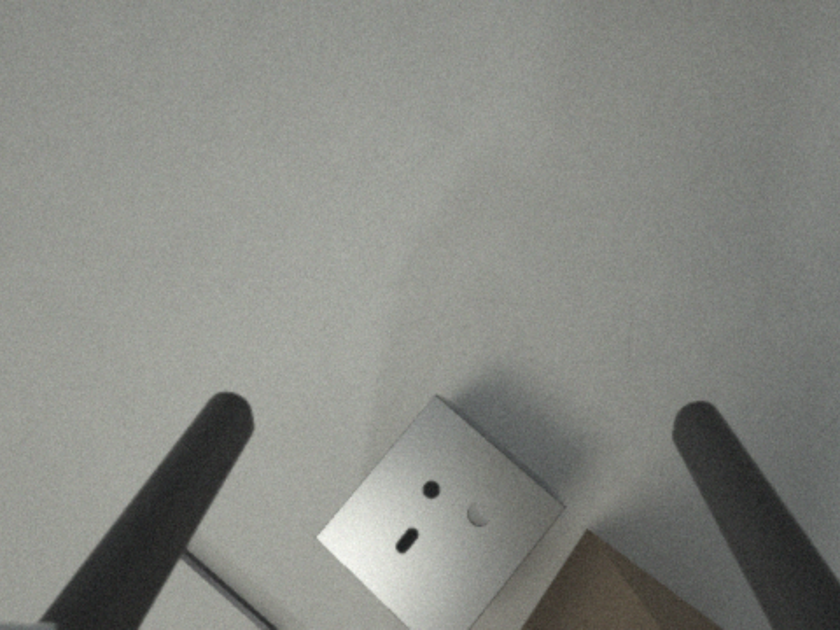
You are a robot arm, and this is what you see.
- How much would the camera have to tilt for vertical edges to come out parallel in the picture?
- 75 deg
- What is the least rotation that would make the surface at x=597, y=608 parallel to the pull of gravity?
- 0 deg
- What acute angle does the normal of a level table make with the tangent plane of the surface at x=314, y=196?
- 90 deg
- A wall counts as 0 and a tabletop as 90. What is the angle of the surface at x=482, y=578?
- 90 deg
